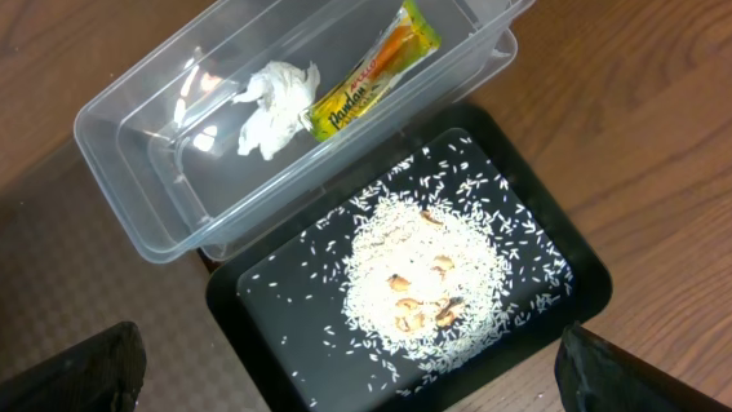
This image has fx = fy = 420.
viewer distance to the snack wrapper at (368,74): 346 millimetres
more remote of the spot at (137,358) and the spot at (209,348): the spot at (209,348)
which nearer the spot at (38,273) vs the spot at (606,171): the spot at (606,171)
